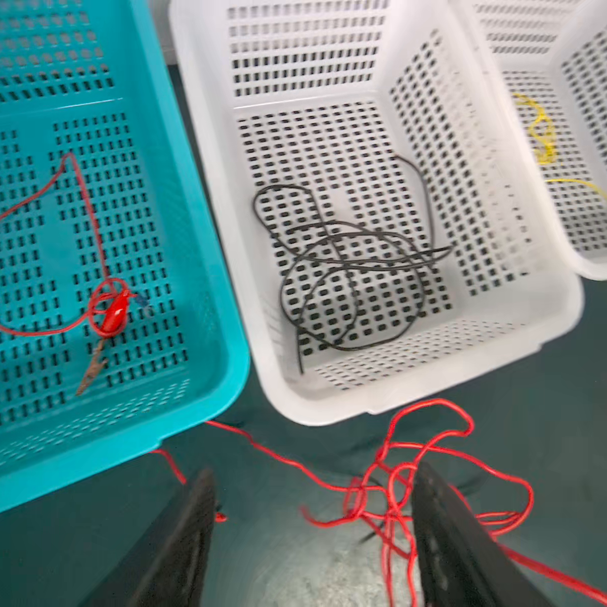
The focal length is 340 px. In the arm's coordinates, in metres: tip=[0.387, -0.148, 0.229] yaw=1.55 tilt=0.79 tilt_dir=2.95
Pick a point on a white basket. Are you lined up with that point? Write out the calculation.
White basket: at (323, 87)
Going straight down, the gripper lands at: (266, 432)
Error right in the picture ≈ 0.052 m
Error up in the picture ≈ 0.347 m
Picture right, in the arm's axes = (cos(yaw), sin(yaw)) = (cos(1.55), sin(1.55)) = (0.021, 1.000)
Picture up, in the arm's axes = (-sin(yaw), cos(yaw)) = (-1.000, 0.021)
Move = error right * picture right + error up * picture up = 0.052 * (0.021, 1.000) + 0.347 * (-1.000, 0.021) = (-0.346, 0.059) m
Target = tip + move = (0.387, -0.148) + (-0.346, 0.059) = (0.041, -0.089) m
Length of the move = sqrt((-0.346)^2 + 0.059^2) = 0.351 m
Lined up (within 0.02 m)? 0.351 >= 0.02, so no
